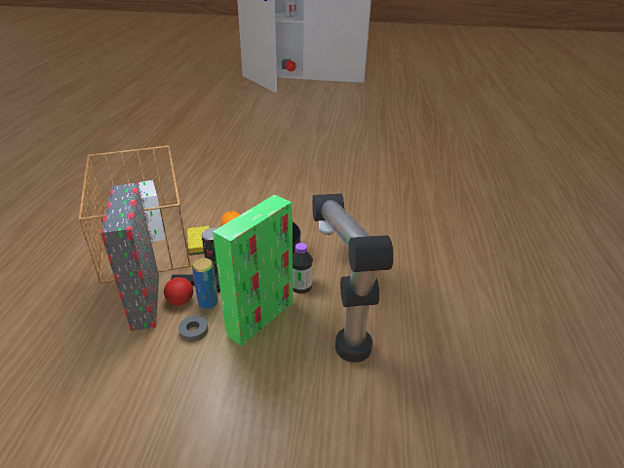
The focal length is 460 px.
Question: Find the depth of the sponge at (195, 240).
1) 607 centimeters
2) 229 centimeters
3) 140 centimeters
4) 373 centimeters
Answer: 3

Question: Please determine how far apart the sponge at (195, 240) and the box at (255, 267) are.
1) 44 centimeters
2) 69 centimeters
Answer: 1

Question: From this vantage point, how far off is the box at (255, 267)?
1) 319 centimeters
2) 103 centimeters
3) 219 centimeters
4) 150 centimeters
Answer: 2

Question: What's the extra depth of point (569, 138) beyond point (602, 272)?
1) 77 centimeters
2) 17 centimeters
3) 36 centimeters
Answer: 1

Question: Point (431, 296) is how far from the camera?
1) 59 centimeters
2) 126 centimeters
3) 268 centimeters
4) 28 centimeters
Answer: 2

Question: what is distance of point (609, 306) to the camera
1) 83 centimeters
2) 124 centimeters
3) 185 centimeters
4) 56 centimeters
Answer: 2

